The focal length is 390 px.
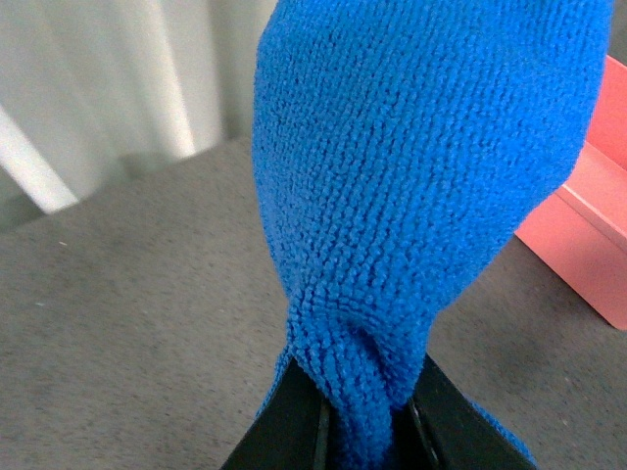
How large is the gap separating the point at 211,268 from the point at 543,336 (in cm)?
36.0

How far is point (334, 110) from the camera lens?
8.2 centimetres

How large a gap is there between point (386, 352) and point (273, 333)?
33.3 centimetres

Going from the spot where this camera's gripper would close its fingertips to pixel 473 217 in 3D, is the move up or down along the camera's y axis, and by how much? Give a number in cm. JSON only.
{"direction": "up", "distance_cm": 2.6}

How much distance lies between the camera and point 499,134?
7.6cm

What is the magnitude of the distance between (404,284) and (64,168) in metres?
0.40

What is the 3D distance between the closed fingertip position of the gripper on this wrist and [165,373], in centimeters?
31.0

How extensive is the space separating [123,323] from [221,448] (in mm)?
153

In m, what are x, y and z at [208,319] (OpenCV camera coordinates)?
(-0.105, 0.079, 0.390)

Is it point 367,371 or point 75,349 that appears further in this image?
point 75,349

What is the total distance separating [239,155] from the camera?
0.51 metres

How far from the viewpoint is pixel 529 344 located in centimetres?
40.3

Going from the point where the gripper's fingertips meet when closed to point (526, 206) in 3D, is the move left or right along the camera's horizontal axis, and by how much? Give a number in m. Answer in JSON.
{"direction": "right", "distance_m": 0.036}

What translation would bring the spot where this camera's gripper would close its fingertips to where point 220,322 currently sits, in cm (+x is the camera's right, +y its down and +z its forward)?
(-10.1, 6.0, 28.7)

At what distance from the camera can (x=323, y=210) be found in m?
0.07

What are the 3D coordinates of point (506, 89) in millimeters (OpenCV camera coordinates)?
(40, -31, 80)

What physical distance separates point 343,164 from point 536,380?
1.328ft

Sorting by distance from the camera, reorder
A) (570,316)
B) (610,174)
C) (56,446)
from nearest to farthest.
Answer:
1. (56,446)
2. (570,316)
3. (610,174)

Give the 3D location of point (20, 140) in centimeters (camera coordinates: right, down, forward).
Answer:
(-25.0, -8.6, 33.0)

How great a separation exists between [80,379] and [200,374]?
105 mm

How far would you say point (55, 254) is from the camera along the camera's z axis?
16.33 inches

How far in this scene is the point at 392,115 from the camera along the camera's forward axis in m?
0.08

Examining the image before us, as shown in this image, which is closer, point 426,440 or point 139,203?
point 426,440

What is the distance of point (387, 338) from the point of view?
6.6 centimetres

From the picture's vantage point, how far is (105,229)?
1.434ft

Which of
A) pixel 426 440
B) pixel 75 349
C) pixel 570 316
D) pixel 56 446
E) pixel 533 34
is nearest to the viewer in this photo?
pixel 426 440

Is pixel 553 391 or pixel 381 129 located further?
pixel 553 391
